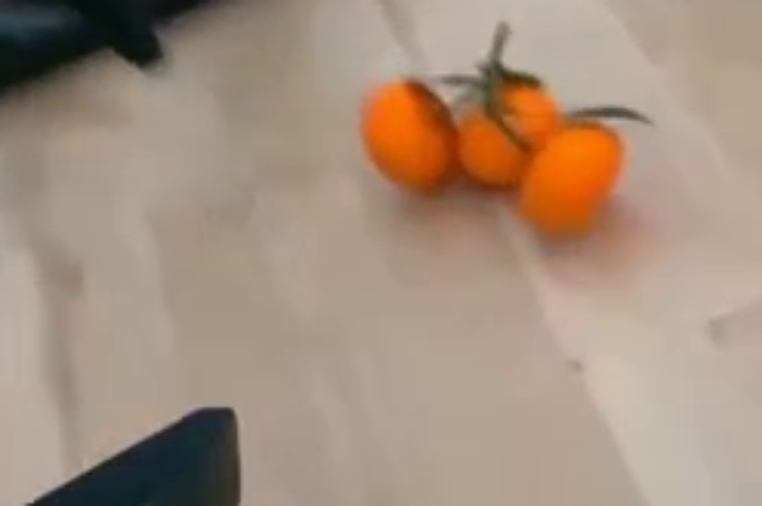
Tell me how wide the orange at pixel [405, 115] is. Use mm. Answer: 37 mm
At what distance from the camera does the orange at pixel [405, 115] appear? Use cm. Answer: 39.9 cm
